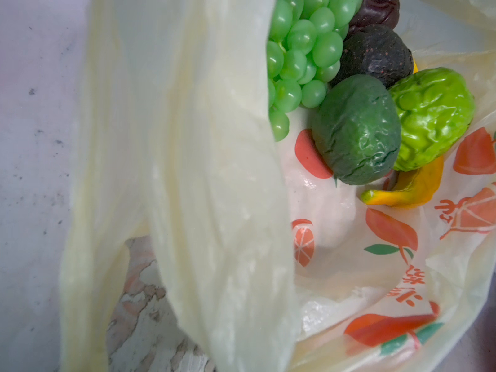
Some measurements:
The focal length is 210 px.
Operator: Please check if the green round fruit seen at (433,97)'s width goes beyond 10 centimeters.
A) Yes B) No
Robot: B
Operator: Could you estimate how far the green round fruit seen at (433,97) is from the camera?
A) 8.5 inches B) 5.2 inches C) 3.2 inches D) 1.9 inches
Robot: B
